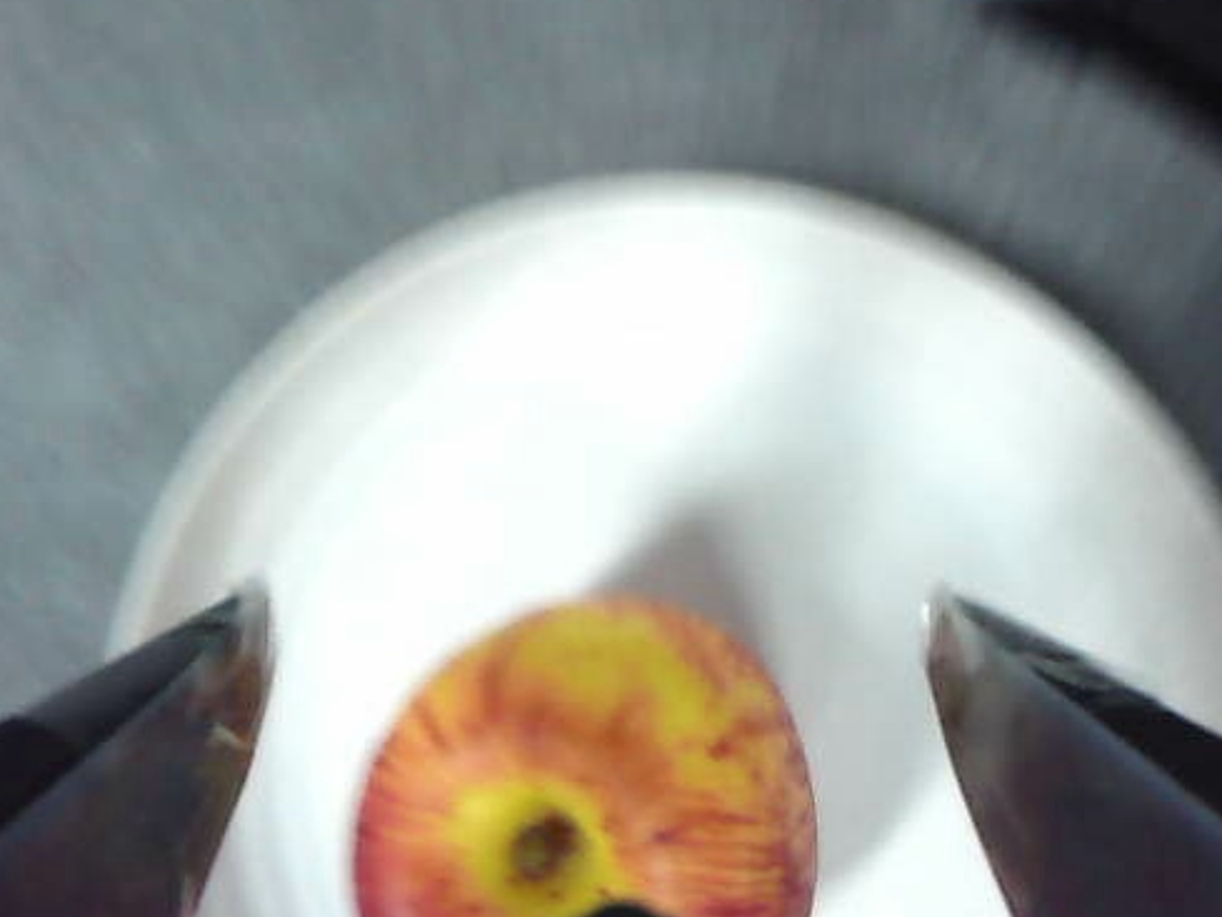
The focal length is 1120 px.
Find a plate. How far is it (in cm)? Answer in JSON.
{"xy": [748, 401], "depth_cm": 21.0}
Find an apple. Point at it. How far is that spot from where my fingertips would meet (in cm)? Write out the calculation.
Where the fingertips would meet: at (603, 616), depth ~ 13.4 cm
Apple: at (603, 753), depth ~ 14.7 cm
Forward = object depth - fingertip depth = 14.7 - 13.4 = 1.3 cm
Right of the fingertips ~ 0.0 cm
Down from the fingertips ~ 2.0 cm
Straight-line distance = sqrt(forward**2 + right**2 + down**2) = sqrt(1.3**2 + 0.0**2 + 2.0**2) = 2.4 cm
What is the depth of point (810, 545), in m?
0.21
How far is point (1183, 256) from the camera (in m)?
0.21
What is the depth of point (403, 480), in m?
0.22
